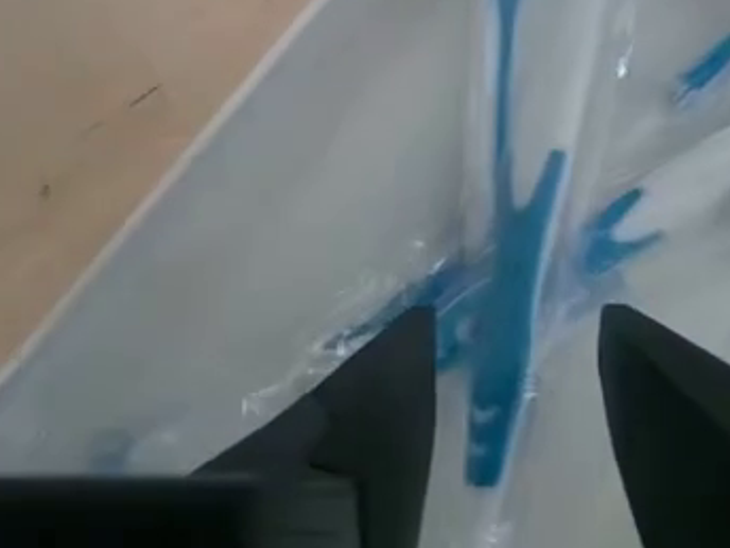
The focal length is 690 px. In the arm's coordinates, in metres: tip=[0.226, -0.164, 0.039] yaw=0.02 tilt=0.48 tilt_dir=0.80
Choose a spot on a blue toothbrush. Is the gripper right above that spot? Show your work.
Blue toothbrush: pixel (510, 219)
Going straight down, the gripper lands at: (457, 294)
Gap right in the picture ≈ 0.012 m
Gap up in the picture ≈ 0.015 m
Picture right, in the arm's axes = (cos(yaw), sin(yaw)) = (cos(0.02), sin(0.02)) = (1.000, 0.020)
Picture up, in the arm's axes = (-sin(yaw), cos(yaw)) = (-0.020, 1.000)
Move = gap right × picture right + gap up × picture up = 0.012 × (1.000, 0.020) + 0.015 × (-0.020, 1.000) = (0.012, 0.015) m
New position = tip + move = (0.226, -0.164) + (0.012, 0.015) = (0.238, -0.149) m
Length of the move = √(0.012² + 0.015²) = 0.019 m
Lined up (within 0.02 m)? 0.019 < 0.02, so yes
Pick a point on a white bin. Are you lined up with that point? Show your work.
White bin: pixel (209, 272)
Going straight down, the gripper lands at: (457, 294)
Gap right in the picture ≈ -0.048 m
Gap up in the picture ≈ 0.004 m
Picture right, in the arm's axes = (cos(yaw), sin(yaw)) = (cos(0.02), sin(0.02)) = (1.000, 0.020)
Picture up, in the arm's axes = (-sin(yaw), cos(yaw)) = (-0.020, 1.000)
Move = gap right × picture right + gap up × picture up = -0.048 × (1.000, 0.020) + 0.004 × (-0.020, 1.000) = (-0.048, 0.003) m
New position = tip + move = (0.226, -0.164) + (-0.048, 0.003) = (0.178, -0.161) m
Length of the move = √((-0.048)² + 0.003²) = 0.048 m
Lined up (within 0.02 m)? 0.048 ≥ 0.02, so no
